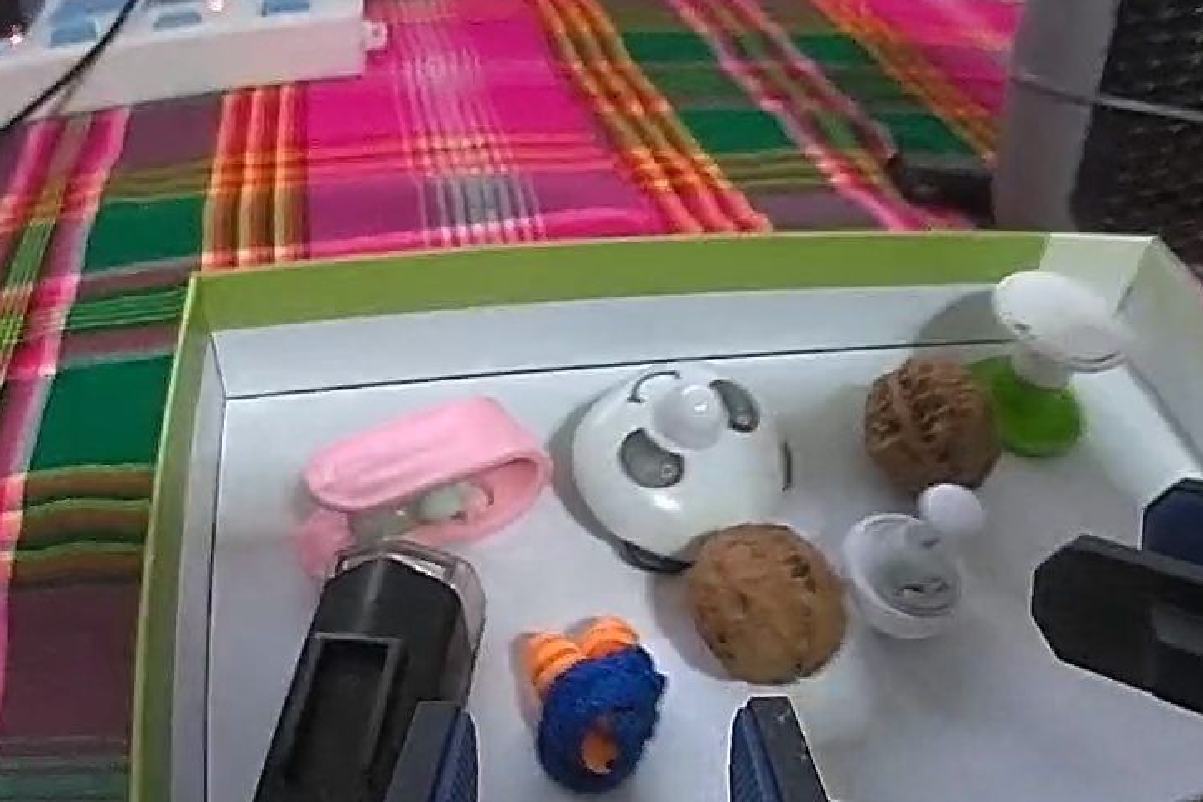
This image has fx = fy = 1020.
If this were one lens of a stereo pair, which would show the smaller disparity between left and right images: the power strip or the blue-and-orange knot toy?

the power strip

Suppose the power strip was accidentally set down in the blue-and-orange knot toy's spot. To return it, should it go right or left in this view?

left

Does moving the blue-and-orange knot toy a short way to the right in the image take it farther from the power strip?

yes

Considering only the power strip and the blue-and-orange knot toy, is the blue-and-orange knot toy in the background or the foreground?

the foreground

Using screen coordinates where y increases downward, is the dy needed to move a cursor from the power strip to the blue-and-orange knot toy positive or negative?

positive

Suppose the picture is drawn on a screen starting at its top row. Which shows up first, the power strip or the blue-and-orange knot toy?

the power strip

